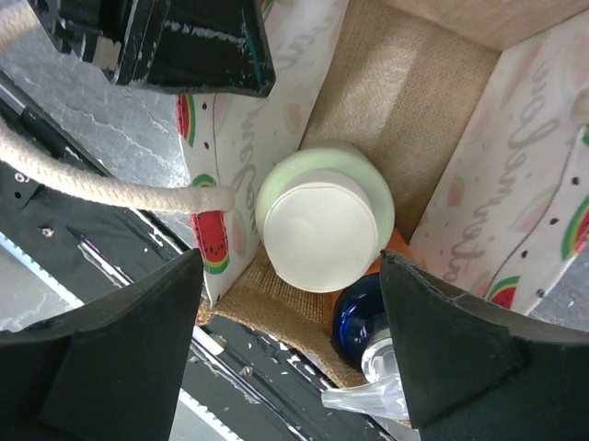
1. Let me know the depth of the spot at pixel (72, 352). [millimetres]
62 mm
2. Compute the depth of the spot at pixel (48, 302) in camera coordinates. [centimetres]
35.4 cm
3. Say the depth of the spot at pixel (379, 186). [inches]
6.7 in
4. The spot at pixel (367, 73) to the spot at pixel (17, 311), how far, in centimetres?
40.5 cm
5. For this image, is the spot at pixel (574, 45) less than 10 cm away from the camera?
no
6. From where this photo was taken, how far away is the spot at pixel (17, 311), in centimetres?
36.2 cm
